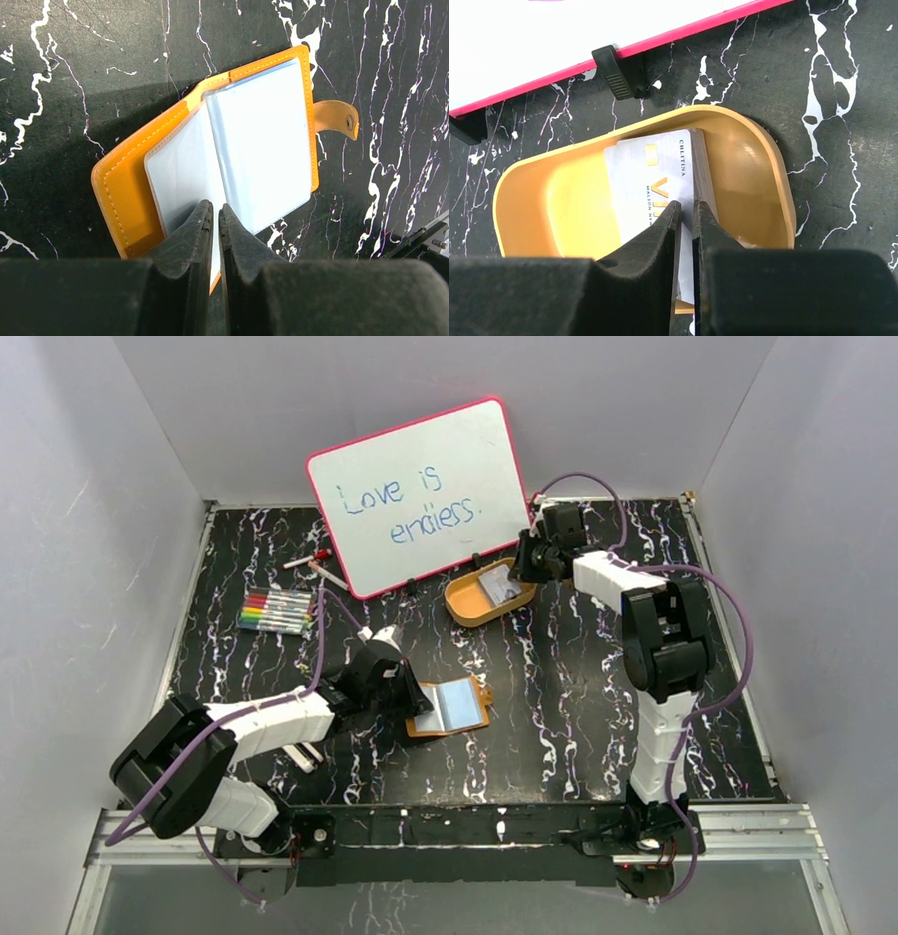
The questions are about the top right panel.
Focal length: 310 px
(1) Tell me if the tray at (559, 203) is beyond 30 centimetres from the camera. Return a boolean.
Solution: false
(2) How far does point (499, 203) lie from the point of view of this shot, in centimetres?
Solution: 20.9 centimetres
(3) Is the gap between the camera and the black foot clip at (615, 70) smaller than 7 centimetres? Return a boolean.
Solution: false
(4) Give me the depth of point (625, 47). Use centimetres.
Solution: 17.0 centimetres
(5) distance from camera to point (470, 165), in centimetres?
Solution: 28.9 centimetres
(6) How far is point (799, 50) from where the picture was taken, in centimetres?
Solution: 15.9 centimetres
